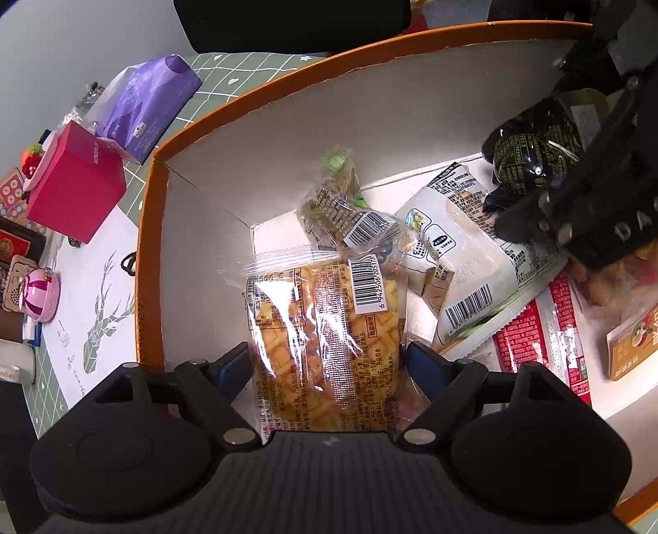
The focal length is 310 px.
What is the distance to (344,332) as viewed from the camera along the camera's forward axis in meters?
0.132

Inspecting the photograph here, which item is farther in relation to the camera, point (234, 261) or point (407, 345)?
point (234, 261)

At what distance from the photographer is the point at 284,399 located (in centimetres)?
13.1

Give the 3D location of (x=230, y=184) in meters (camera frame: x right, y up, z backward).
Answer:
(-0.063, 0.057, -0.182)

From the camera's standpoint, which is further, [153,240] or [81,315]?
[81,315]

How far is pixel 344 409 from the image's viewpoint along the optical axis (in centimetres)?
12.5

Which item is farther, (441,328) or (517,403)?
(441,328)

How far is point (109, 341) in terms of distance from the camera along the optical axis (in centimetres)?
27.5

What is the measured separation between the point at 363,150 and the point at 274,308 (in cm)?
11.1

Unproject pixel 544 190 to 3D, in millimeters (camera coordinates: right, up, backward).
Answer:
(80, 31, -91)

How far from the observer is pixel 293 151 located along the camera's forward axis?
0.553 ft

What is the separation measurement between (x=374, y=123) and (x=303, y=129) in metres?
0.040

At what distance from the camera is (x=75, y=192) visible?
0.281m

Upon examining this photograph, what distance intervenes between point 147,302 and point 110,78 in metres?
0.639

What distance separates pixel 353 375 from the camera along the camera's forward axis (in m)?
0.127

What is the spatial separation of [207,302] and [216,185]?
7.5 cm

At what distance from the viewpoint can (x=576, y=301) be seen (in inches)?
5.58
